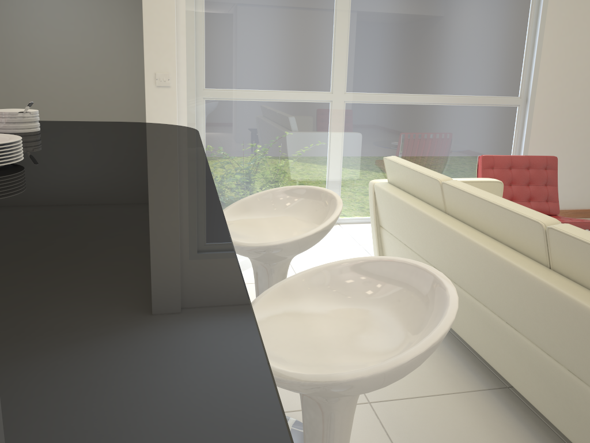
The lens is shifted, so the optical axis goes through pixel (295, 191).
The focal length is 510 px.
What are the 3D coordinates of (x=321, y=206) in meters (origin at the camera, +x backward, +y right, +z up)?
(-1.82, 0.09, -0.06)

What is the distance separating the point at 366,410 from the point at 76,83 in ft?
24.1

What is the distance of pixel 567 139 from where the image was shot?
532cm

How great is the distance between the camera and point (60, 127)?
175cm

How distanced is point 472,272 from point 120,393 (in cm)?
218

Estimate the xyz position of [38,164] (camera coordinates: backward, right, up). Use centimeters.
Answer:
(-107, -54, 6)

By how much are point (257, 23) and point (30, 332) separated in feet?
14.3

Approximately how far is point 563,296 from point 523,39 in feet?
13.3

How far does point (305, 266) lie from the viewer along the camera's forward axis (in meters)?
3.88

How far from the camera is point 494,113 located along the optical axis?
16.9 feet

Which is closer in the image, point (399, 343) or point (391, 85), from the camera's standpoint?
point (399, 343)

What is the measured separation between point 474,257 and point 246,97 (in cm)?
286

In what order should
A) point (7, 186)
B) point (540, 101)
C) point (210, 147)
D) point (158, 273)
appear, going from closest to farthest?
point (158, 273)
point (7, 186)
point (210, 147)
point (540, 101)

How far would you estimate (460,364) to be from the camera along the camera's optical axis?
8.55 feet

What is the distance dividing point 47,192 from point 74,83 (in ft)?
26.0

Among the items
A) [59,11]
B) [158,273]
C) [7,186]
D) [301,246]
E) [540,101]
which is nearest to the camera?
[158,273]

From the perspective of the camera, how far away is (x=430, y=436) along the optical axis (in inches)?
81.7

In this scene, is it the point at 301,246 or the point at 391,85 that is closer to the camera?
the point at 301,246

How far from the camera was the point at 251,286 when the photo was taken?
11.4 ft

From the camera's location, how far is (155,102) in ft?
14.0

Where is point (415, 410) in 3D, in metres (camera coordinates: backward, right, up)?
(-2.23, 0.53, -0.96)

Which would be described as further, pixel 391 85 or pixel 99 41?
pixel 99 41

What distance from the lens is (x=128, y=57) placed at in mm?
8041
